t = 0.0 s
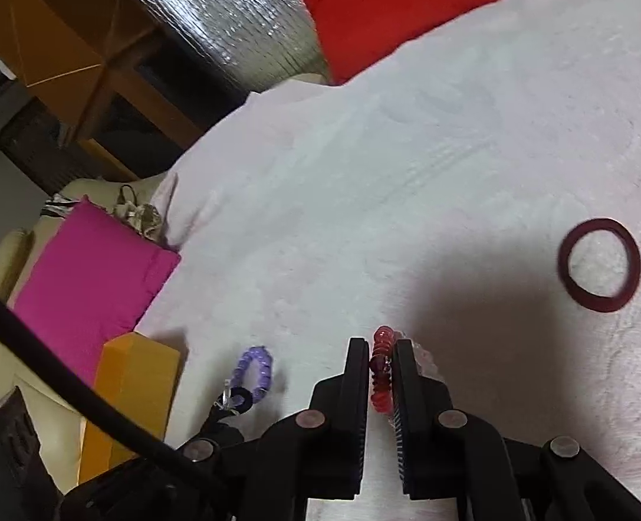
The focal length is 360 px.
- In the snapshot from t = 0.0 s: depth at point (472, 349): 172 millimetres
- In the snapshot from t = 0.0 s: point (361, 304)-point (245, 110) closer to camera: Point (361, 304)
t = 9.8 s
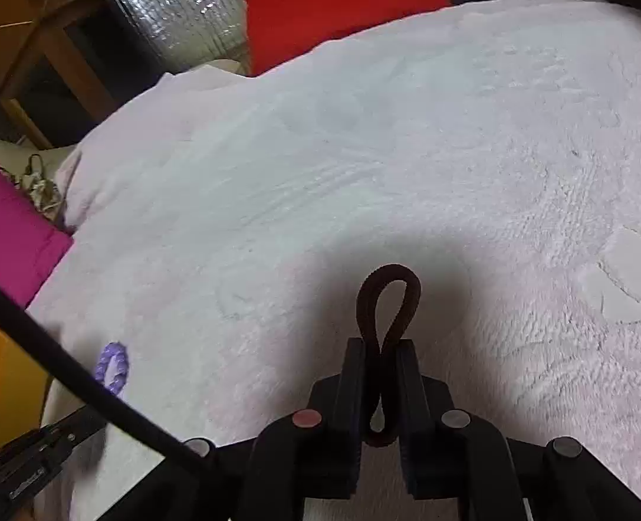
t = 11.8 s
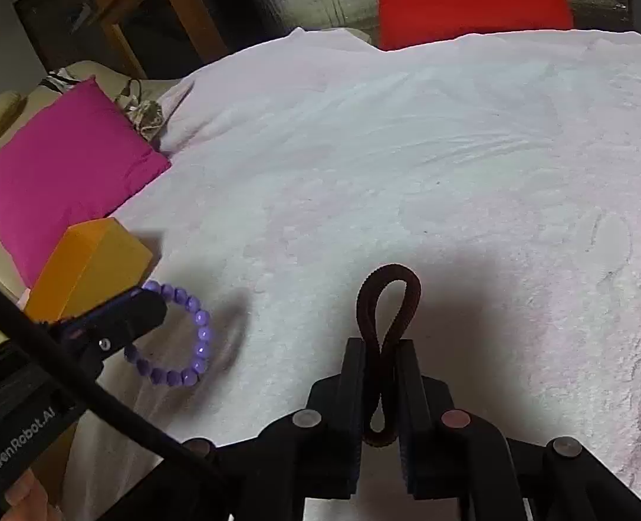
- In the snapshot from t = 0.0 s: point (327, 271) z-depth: 292 millimetres
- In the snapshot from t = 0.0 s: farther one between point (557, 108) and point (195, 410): Point (195, 410)
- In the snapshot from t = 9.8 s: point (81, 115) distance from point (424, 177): 1064 millimetres
